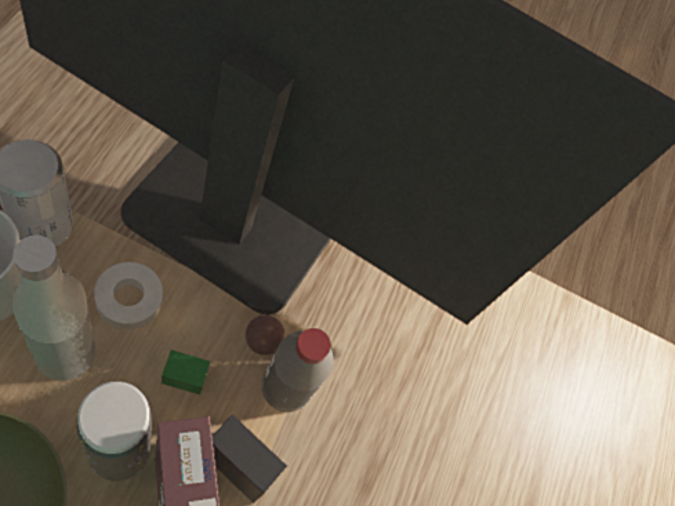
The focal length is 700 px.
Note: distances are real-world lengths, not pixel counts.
As the crow flies, the spot at pixel [108, 126] to the spot at pixel [482, 29] is 53.2 centimeters.
From the viewpoint of this photo, the block at [185, 371] is 70.1 centimeters away.
Looking through the camera, the bottle at [297, 370] is about 64.4 centimeters away.
